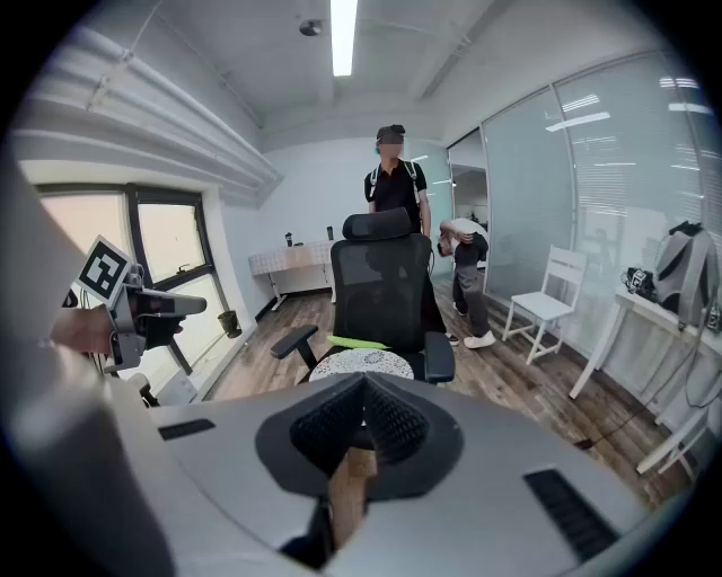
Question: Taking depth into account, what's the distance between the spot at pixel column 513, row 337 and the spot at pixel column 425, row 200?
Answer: 1.43 metres

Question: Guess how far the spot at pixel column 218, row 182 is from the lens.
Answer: 1.41 metres

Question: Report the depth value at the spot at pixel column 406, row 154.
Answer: 2.33 metres

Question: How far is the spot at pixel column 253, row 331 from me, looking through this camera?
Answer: 1.93 metres

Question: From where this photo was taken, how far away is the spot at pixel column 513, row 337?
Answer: 1.24 metres

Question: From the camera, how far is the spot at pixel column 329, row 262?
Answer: 2.19 metres

